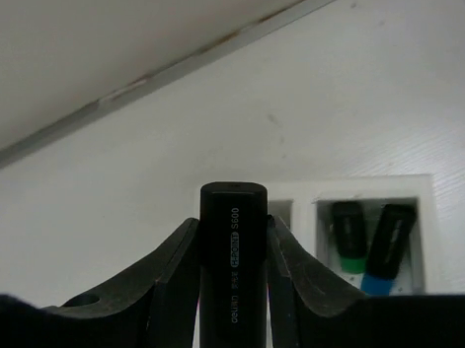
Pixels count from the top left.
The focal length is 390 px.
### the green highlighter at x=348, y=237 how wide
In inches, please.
Somewhere near 0.9 in.

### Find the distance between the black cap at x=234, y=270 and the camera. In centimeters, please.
Estimated at 13.9 cm.

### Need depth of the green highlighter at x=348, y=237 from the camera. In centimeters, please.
Maybe 29.9 cm.

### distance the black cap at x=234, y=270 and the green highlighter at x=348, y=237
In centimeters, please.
roughly 18.0 cm

